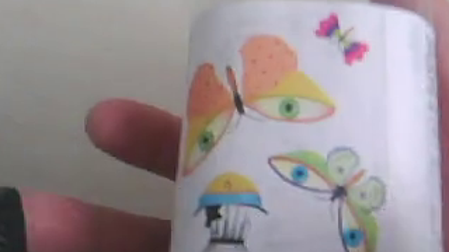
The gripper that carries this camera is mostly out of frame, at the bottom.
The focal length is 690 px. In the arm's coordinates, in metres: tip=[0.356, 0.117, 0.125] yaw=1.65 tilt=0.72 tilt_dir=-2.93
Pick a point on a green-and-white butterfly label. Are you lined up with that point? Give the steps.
Green-and-white butterfly label: at (310, 160)
Where the gripper would land if lowered straight down: (288, 240)
Gap right in the picture: about 0.004 m
Gap up in the picture: about 0.013 m
Picture right, in the arm's axes = (cos(yaw), sin(yaw)) = (cos(1.65), sin(1.65)) = (-0.079, 0.997)
Picture up, in the arm's axes = (-sin(yaw), cos(yaw)) = (-0.997, -0.079)
Move = gap right * picture right + gap up * picture up = 0.004 * (-0.079, 0.997) + 0.013 * (-0.997, -0.079) = (-0.013, 0.003) m
Target = tip + move = (0.356, 0.117) + (-0.013, 0.003) = (0.343, 0.120) m
Distance to move = sqrt((-0.013)^2 + 0.003^2) = 0.013 m
Lined up (within 0.02 m)? 0.013 < 0.02, so yes
